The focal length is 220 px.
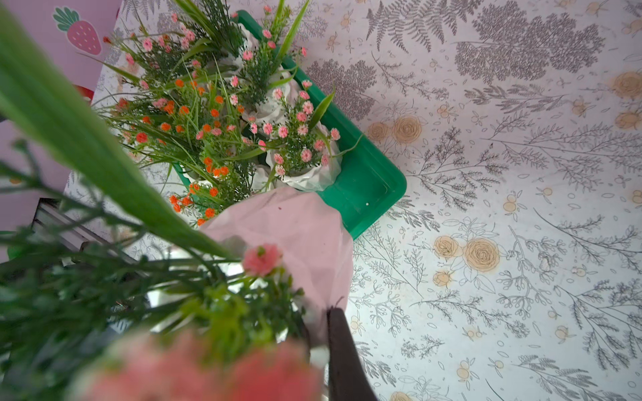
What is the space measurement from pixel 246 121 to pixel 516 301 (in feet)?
1.246

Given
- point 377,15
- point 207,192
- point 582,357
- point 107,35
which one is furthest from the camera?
point 107,35

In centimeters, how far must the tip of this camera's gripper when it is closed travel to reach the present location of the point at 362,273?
25.0

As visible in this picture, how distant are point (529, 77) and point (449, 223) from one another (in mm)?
201

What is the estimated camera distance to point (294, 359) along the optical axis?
0.223ft

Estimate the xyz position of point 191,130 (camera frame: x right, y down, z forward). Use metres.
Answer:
(-0.141, -0.069, 0.253)

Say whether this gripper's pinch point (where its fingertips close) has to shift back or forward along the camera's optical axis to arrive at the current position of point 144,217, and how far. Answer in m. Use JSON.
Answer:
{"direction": "back", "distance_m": 0.049}

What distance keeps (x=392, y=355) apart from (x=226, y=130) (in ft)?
1.137

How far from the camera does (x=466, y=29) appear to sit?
31.5 cm

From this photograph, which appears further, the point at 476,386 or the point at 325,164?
the point at 476,386

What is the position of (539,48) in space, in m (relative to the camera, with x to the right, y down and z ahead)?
(0.285, -0.176, 0.288)

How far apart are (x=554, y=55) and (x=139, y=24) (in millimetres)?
770

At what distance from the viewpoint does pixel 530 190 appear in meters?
0.278

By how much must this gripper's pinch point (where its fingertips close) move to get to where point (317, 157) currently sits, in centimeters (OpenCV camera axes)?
(-0.1, -8.7, 12.8)

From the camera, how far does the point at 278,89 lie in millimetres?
256

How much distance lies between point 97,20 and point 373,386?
0.952m

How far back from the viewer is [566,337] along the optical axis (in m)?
0.261

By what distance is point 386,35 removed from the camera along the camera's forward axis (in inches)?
13.68

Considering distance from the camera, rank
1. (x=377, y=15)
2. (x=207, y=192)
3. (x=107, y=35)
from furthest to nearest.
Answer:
(x=107, y=35), (x=377, y=15), (x=207, y=192)

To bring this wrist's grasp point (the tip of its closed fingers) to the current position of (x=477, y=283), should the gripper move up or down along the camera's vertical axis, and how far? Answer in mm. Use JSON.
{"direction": "down", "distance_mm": 54}

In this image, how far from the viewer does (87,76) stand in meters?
0.581

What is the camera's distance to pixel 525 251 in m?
0.276

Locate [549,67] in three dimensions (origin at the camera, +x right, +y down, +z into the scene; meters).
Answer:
(0.294, -0.152, 0.283)

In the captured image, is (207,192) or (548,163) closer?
(207,192)

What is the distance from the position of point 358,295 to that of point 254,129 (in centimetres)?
25.4

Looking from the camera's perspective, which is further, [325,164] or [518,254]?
[518,254]

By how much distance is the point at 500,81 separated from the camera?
297 mm
